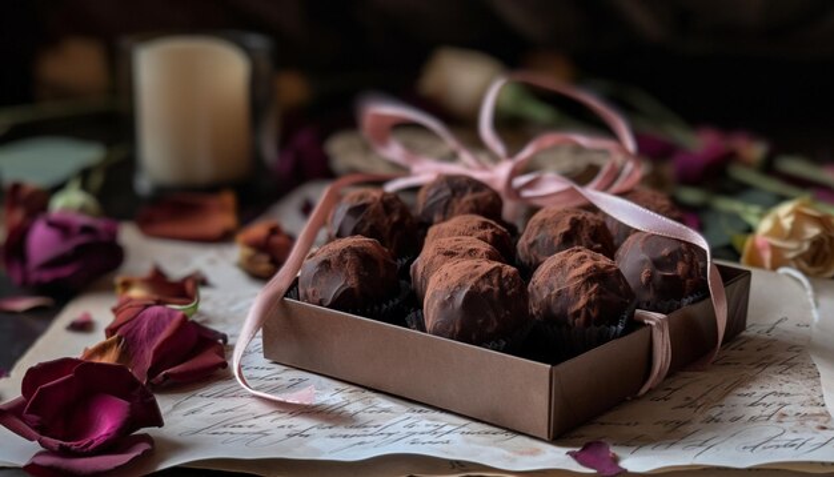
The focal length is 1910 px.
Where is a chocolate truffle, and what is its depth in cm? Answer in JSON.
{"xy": [476, 303], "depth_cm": 57.3}
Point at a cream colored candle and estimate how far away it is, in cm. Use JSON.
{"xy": [192, 111], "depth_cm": 83.5}
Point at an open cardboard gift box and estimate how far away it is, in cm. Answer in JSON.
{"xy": [492, 369], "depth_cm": 56.4}
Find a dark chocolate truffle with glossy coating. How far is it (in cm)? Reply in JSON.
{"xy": [580, 289], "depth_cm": 58.1}
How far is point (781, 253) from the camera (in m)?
0.706
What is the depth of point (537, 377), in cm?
55.5
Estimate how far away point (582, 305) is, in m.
0.578
